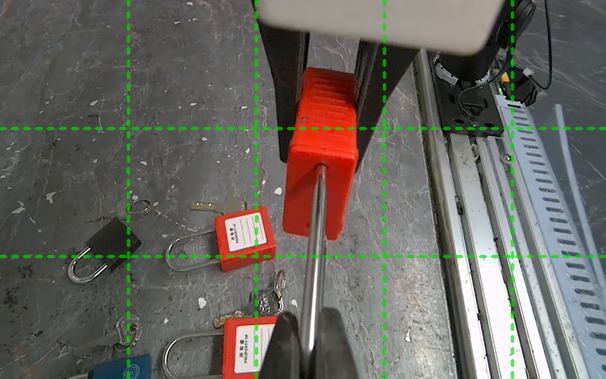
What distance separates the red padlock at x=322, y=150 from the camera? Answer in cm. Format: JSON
{"result_cm": 10.9}

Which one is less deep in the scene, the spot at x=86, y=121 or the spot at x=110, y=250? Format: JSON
{"result": "spot at x=110, y=250"}

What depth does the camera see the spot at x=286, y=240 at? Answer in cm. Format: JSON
{"result_cm": 35.4}

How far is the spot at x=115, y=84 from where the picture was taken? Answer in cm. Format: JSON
{"result_cm": 43.7}

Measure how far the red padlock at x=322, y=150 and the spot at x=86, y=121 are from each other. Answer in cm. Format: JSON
{"result_cm": 38.1}

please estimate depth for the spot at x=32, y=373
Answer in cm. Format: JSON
{"result_cm": 29.0}

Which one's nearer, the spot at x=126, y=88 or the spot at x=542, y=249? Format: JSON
{"result": "spot at x=542, y=249"}

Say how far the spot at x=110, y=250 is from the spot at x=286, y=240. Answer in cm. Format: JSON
{"result_cm": 14.3}

